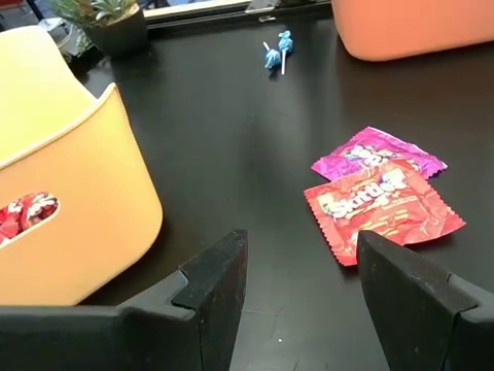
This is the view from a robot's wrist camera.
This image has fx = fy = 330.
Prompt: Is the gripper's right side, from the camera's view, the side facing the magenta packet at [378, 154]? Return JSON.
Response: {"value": "yes"}

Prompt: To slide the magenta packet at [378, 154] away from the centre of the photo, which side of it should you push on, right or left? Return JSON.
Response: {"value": "left"}

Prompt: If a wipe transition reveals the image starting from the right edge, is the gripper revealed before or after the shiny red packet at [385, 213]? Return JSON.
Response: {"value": "after"}

